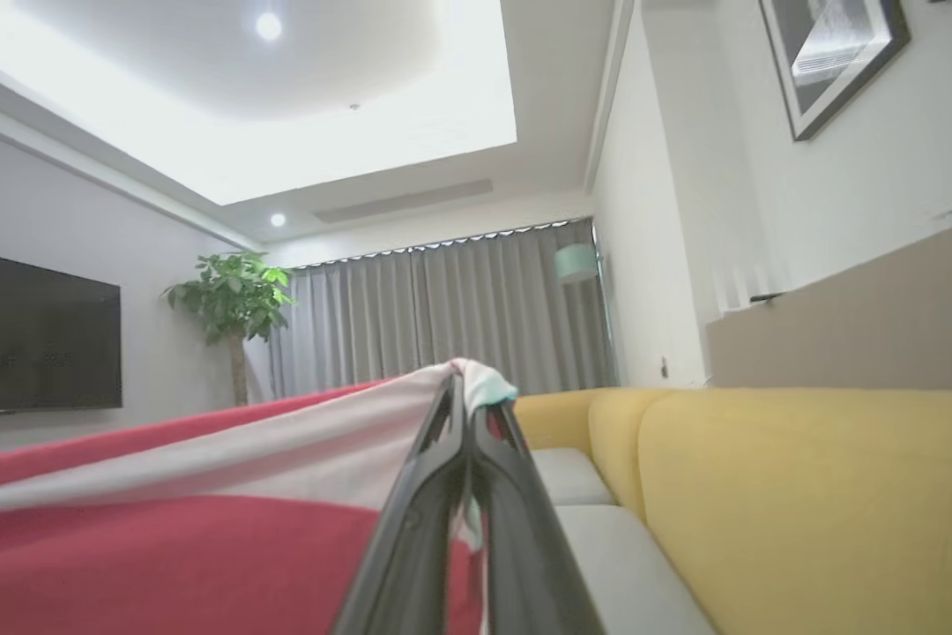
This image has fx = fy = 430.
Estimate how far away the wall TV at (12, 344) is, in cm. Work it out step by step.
Real span ≈ 70.8 cm
Endpoints: (12, 260), (12, 413)
Apparent span = 413 − 260 = 153 px
Distance from the camera = focal length × real span ÷ apparent span = 430 × 70.8 ÷ 153 = 199.0 cm
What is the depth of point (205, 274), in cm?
310.3
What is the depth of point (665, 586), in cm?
77.1
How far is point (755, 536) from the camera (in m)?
0.559
